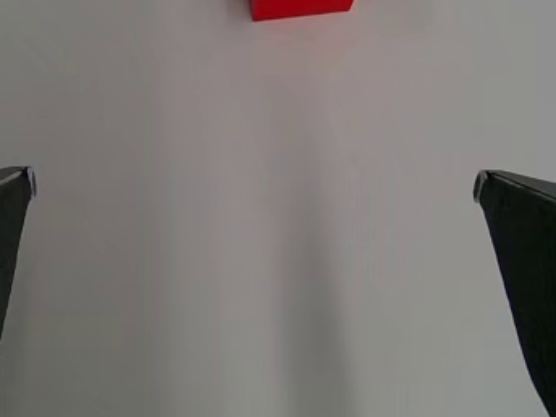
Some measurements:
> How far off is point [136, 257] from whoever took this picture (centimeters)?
16.3 centimeters.
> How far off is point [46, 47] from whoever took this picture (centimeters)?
18.0 centimeters.
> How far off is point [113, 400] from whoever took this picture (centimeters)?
15.0 centimeters.
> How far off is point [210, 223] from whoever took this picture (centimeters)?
16.9 centimeters.
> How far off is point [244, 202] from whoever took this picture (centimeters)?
17.3 centimeters.
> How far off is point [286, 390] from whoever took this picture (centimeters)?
15.8 centimeters.
